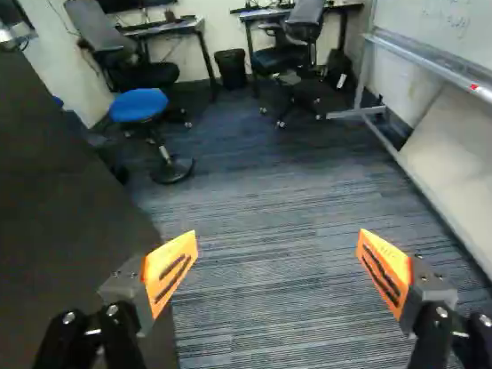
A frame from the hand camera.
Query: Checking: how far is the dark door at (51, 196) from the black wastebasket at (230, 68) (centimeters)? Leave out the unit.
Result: 257.3
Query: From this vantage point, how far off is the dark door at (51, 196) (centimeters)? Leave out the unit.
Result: 46.9
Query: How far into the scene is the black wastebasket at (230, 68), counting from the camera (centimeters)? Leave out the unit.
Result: 257.8
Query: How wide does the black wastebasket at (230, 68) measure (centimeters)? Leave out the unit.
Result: 32.0
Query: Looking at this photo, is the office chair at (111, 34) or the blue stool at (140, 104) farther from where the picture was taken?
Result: office chair
